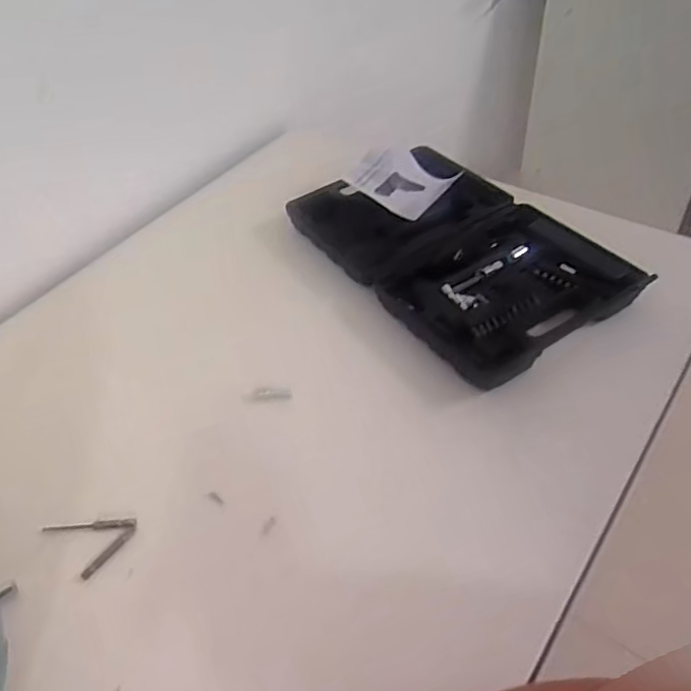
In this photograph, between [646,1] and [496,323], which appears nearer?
[496,323]

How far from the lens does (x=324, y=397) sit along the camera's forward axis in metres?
0.562

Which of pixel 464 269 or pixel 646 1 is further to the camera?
pixel 646 1

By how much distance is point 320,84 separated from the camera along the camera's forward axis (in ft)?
3.372

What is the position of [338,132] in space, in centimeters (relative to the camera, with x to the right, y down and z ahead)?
(-1.2, -34.4, 100.0)

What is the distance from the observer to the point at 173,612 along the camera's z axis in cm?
44.5

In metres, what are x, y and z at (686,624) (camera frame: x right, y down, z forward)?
(0.523, 0.428, 0.994)

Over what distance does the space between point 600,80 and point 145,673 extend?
1368 mm

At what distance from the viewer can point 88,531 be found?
484 millimetres

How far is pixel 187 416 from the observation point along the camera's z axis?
0.551 meters

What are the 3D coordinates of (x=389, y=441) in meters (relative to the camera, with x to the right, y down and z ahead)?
(0.038, 0.083, 0.547)

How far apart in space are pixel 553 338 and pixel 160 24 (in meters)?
0.748

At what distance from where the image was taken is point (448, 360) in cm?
57.0

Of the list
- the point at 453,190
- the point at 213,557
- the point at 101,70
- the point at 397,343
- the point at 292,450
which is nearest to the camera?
the point at 213,557

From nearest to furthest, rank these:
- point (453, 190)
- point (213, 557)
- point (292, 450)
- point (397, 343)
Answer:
point (213, 557)
point (292, 450)
point (397, 343)
point (453, 190)

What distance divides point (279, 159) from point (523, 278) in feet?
1.444

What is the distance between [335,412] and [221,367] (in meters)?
0.119

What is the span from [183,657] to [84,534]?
126 mm

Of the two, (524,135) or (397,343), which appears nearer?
(397,343)

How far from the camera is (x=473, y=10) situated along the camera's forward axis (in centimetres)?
118.9

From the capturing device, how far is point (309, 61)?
40.43 inches

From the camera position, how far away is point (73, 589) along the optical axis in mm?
451

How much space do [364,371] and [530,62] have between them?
1.025 meters
